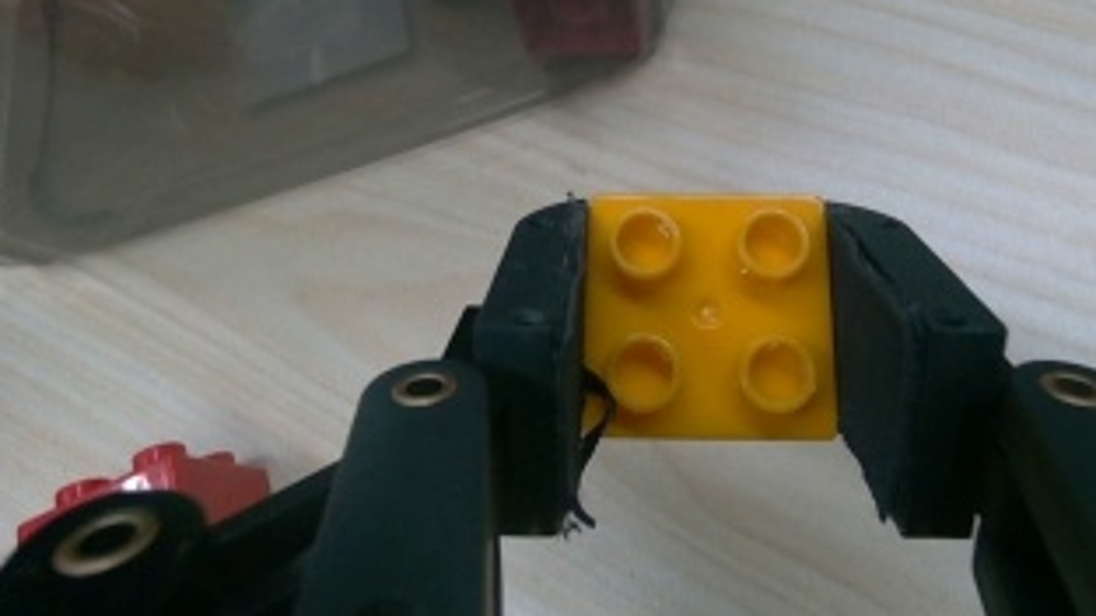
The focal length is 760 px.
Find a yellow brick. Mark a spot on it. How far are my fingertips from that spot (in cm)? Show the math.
Where the fingertips would meet: pixel (699, 257), depth ≈ 11.2 cm
Yellow brick: pixel (709, 358), depth ≈ 9.6 cm
Ahead = object depth - fingertip depth = 9.6 - 11.2 = -1.6 cm
Right of the fingertips ≈ 0.0 cm
Down from the fingertips ≈ 1.2 cm
Straight-line distance = √(ahead² + right² + down²) = √((-1.6)² + 0.0² + 1.2²) = 2.0 cm
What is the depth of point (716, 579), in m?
0.151
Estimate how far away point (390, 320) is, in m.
0.183
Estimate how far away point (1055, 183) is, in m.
0.176
